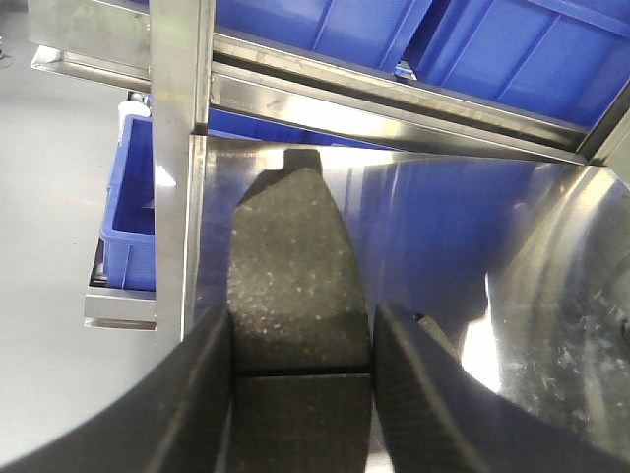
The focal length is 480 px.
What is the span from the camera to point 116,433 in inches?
2.63

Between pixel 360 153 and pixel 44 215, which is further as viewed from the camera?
pixel 44 215

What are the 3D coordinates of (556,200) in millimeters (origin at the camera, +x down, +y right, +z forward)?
(-19, 327, 634)

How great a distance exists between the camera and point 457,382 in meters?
0.082

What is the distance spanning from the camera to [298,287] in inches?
4.34

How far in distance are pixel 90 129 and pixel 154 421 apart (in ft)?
6.293

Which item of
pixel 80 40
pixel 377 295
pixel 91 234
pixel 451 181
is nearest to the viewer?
pixel 377 295

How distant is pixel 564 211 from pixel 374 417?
1.943 ft

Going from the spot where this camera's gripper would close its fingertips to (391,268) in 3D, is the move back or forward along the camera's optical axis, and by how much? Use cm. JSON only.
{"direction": "forward", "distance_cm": 36.3}

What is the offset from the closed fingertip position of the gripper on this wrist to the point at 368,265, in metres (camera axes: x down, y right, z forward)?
(0.020, 0.063, 0.359)

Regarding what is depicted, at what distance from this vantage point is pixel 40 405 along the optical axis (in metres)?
1.078

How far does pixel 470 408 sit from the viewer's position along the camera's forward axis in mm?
74

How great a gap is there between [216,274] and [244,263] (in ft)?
1.089

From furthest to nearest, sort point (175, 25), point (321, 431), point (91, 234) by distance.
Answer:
point (91, 234)
point (175, 25)
point (321, 431)

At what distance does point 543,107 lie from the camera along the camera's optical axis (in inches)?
29.76

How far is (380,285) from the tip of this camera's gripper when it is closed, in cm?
35.3

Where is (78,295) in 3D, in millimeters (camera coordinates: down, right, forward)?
(213, -601, 1293)

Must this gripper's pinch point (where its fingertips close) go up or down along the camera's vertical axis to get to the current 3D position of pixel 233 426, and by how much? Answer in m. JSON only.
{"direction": "down", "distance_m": 0.022}

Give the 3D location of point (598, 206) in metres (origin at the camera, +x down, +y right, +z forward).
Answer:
(-0.011, 0.387, 0.645)

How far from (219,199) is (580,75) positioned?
57.1 cm

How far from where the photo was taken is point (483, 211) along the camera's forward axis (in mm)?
585

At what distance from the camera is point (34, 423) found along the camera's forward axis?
1049 mm

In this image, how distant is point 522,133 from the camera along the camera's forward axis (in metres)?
0.730

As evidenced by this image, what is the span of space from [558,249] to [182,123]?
1.508 feet

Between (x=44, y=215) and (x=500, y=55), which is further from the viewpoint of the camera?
(x=44, y=215)

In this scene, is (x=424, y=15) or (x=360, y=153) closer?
(x=360, y=153)

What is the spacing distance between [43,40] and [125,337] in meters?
0.880
